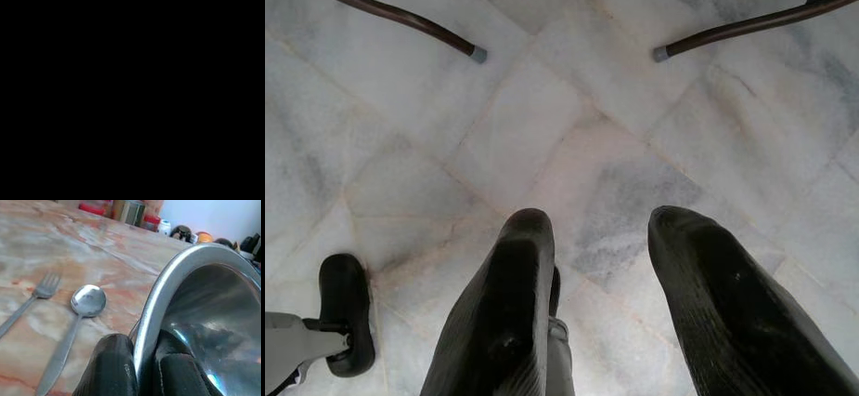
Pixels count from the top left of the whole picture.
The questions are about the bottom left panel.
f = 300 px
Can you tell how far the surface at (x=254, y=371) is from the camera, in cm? 16.0 centimeters
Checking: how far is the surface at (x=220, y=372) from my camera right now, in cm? 16.1 centimeters
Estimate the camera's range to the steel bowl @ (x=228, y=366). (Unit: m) 0.161 meters
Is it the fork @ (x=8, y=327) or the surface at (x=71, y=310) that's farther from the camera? the surface at (x=71, y=310)
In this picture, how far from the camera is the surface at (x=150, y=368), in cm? 8.0 centimeters
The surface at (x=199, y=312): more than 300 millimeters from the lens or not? no
